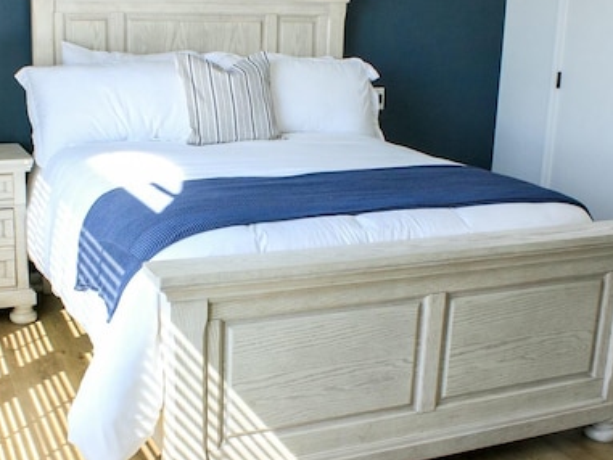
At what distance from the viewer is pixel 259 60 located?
379 centimetres

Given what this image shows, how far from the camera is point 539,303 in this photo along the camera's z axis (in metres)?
2.63

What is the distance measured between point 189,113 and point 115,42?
0.61m

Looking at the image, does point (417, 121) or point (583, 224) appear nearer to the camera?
point (583, 224)

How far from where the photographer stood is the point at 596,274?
2.71m

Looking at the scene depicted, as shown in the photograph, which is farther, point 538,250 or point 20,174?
point 20,174

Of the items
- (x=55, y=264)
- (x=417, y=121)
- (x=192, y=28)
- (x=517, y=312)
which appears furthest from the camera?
(x=417, y=121)

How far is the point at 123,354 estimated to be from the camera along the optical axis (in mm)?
2168

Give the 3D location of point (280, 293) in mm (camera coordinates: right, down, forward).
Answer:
(-63, 155, 2214)

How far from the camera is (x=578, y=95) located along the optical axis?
4.45m

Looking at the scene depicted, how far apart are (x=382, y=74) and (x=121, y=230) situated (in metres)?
2.49

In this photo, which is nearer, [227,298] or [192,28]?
[227,298]

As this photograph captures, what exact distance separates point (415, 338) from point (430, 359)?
3.0 inches

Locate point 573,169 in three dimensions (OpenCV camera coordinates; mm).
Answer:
(1291, -292, 4511)

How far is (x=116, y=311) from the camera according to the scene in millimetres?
2280

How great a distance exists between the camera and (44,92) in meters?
3.51

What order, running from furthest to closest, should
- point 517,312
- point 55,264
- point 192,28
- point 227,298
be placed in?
point 192,28 > point 55,264 > point 517,312 > point 227,298

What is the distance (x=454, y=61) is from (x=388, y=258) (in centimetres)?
277

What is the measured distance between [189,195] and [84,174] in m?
0.62

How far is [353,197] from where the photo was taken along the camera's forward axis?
2693 mm

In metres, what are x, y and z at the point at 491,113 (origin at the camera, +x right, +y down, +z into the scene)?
(1.00, -0.63, 5.01)

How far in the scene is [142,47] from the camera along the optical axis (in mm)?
3938

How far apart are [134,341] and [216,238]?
1.14 feet
